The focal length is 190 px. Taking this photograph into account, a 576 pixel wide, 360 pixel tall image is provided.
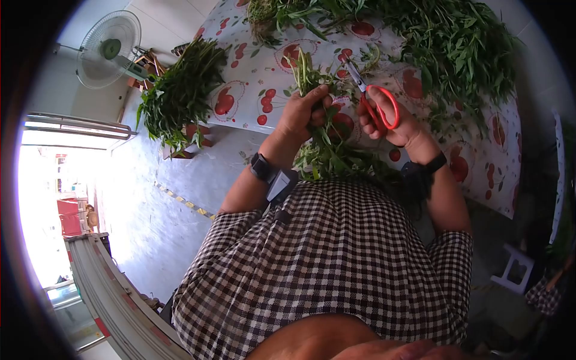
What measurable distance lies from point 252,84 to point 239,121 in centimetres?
10.6

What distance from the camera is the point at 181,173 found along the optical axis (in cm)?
150.4

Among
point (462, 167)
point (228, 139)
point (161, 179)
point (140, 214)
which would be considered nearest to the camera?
point (462, 167)

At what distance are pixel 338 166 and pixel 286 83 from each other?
0.776 ft

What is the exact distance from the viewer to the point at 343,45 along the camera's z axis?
362mm

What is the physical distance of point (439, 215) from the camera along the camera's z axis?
275 mm

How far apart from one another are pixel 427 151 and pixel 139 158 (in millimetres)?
3110

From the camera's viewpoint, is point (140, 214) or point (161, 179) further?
point (140, 214)

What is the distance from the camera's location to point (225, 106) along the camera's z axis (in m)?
0.429

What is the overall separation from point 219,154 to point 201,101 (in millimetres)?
986

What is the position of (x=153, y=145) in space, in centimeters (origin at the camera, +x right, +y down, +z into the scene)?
(-200.6, -50.5, 181.7)

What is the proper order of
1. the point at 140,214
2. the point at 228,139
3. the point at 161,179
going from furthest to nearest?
the point at 140,214, the point at 161,179, the point at 228,139

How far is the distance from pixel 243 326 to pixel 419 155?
355 mm

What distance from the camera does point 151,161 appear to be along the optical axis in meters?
1.774

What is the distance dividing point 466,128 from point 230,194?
0.579 metres

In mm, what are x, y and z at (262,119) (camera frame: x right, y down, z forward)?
(-96, -149, 404)

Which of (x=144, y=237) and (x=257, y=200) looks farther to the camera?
(x=144, y=237)

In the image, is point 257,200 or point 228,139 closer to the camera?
point 257,200

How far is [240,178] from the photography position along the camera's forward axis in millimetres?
345

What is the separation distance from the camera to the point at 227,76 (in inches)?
16.99

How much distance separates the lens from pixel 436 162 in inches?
10.39

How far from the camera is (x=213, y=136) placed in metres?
1.432

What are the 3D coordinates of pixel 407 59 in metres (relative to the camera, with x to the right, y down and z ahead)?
(0.261, -0.310, 0.327)
